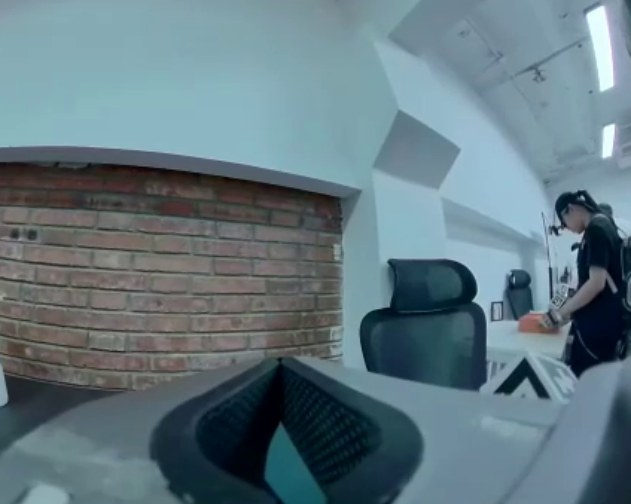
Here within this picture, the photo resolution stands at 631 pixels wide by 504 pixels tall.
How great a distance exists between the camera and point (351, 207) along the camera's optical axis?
0.836m

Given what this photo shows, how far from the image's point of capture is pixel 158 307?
20.79 inches

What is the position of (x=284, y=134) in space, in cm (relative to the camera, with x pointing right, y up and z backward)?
(-8.6, 36.9, -64.7)

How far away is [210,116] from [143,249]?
17.11 inches

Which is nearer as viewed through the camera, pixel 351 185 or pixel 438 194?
pixel 351 185

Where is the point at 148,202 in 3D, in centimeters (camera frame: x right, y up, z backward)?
(-48.8, 14.4, -53.6)

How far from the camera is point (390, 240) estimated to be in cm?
73.9

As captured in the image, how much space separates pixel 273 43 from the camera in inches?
26.89

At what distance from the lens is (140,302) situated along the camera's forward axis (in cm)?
50.3

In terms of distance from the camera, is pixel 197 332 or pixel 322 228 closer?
pixel 197 332

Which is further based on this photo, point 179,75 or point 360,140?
point 360,140

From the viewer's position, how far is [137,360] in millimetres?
477

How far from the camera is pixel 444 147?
784 millimetres

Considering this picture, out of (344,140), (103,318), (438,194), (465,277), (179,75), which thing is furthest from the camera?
(438,194)

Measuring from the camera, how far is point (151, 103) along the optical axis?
444 mm

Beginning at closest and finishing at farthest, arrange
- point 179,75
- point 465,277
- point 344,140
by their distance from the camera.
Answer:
point 179,75
point 465,277
point 344,140

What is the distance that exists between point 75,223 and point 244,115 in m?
0.611

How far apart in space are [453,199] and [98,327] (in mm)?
1458

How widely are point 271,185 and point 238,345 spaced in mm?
543

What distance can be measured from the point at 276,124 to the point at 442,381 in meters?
0.964

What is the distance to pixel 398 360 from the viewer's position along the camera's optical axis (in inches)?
23.17

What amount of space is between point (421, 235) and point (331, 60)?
0.847m

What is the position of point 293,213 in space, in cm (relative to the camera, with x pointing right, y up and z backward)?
(-7.4, 13.6, -78.0)
